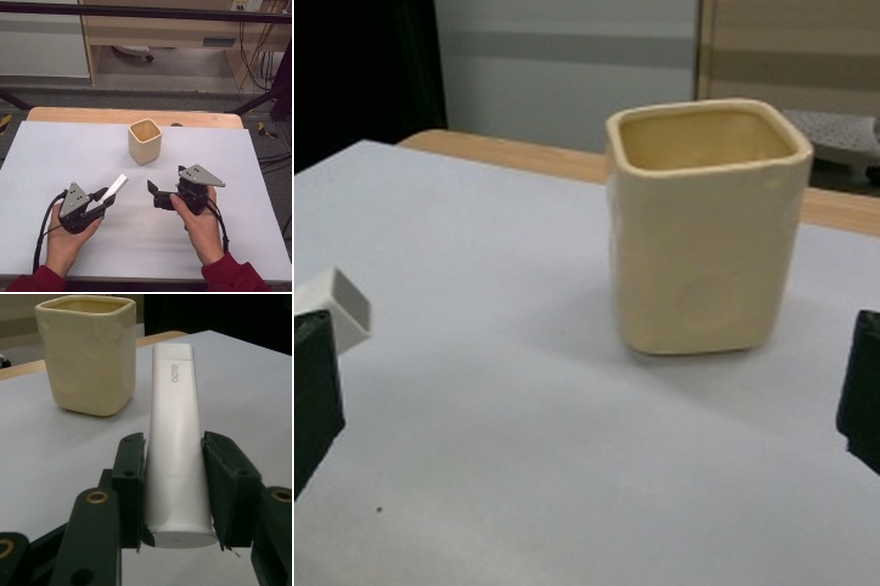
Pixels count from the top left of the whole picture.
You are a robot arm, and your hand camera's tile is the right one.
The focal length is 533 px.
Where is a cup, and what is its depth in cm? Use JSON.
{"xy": [707, 225], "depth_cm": 22.4}
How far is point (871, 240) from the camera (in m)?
0.34
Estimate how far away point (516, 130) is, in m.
1.73
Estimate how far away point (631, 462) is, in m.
0.23
